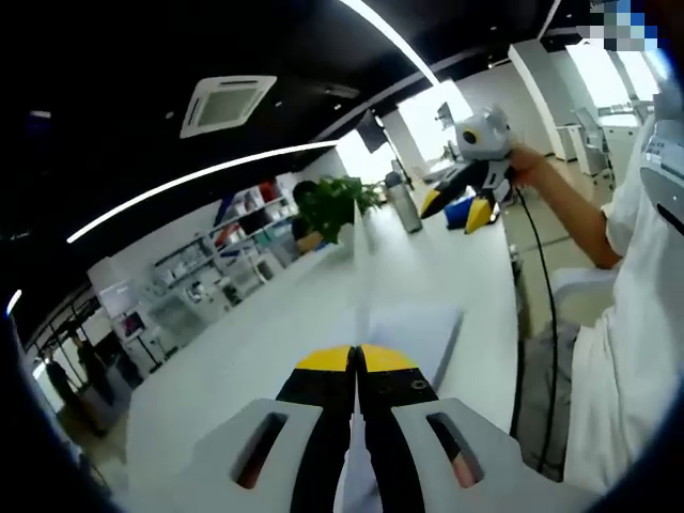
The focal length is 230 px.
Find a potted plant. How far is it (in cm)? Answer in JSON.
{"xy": [326, 207], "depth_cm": 83.5}
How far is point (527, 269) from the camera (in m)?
1.371
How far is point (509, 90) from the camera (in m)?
3.203
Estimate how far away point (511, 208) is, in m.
2.480
